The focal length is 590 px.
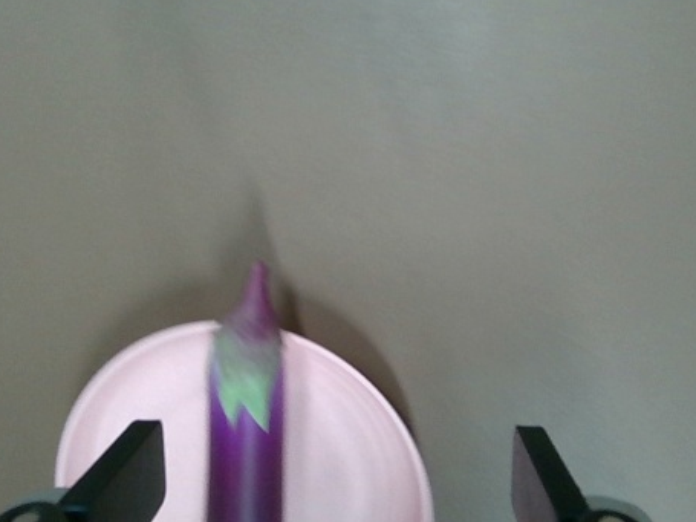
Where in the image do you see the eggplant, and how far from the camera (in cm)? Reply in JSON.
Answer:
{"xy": [247, 473], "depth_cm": 26.8}

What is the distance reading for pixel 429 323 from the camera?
30.6 cm

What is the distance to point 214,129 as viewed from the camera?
0.308m

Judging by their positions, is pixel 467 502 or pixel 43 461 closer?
pixel 467 502

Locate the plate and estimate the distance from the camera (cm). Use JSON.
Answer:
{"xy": [357, 502], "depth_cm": 31.7}

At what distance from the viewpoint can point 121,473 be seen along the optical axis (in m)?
0.130

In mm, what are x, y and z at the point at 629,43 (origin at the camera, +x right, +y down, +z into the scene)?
(133, -103, 268)

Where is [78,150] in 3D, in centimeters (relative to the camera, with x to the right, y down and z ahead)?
(-14.4, -5.9, 32.2)

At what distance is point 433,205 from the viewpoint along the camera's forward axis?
0.296 metres

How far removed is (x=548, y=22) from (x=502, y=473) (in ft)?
0.752

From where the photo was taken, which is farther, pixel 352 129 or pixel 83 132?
pixel 83 132

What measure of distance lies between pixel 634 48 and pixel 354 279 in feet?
0.577

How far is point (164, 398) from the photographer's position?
12.74 inches

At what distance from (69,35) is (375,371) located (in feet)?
0.782

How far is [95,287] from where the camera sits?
33.4cm

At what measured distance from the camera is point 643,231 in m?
0.281

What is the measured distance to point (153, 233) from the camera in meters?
0.323

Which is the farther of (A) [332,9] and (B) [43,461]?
(B) [43,461]

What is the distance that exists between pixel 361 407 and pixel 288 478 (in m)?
0.059
